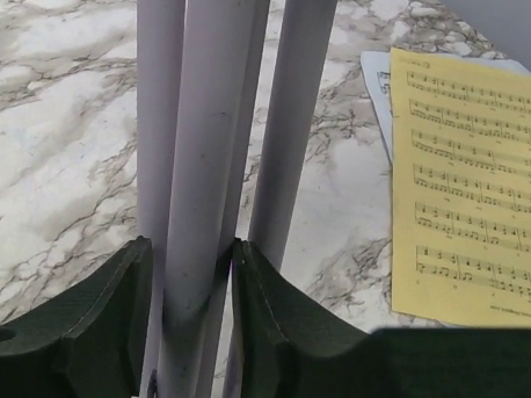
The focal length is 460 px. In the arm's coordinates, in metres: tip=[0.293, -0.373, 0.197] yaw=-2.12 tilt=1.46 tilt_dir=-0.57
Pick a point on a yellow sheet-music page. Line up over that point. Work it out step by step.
Yellow sheet-music page: pixel (487, 163)
Where the gripper would land: (190, 252)
Gap right in the image ≈ 0.289 m
Gap up in the image ≈ 0.191 m
Image right, in the arm's axes = (cos(yaw), sin(yaw)) = (cos(-2.12), sin(-2.12)) = (-0.522, -0.853)
Image up, in the arm's axes = (-sin(yaw), cos(yaw)) = (0.853, -0.522)
Move = gap right × image right + gap up × image up = 0.289 × (-0.522, -0.853) + 0.191 × (0.853, -0.522) = (0.012, -0.346) m
Target = tip + move = (0.293, -0.373) + (0.012, -0.346) = (0.305, -0.719) m
Length of the move = √(0.012² + (-0.346)²) = 0.346 m
Lined up to begin with (within 0.02 m)? 0.346 ≥ 0.02, so no
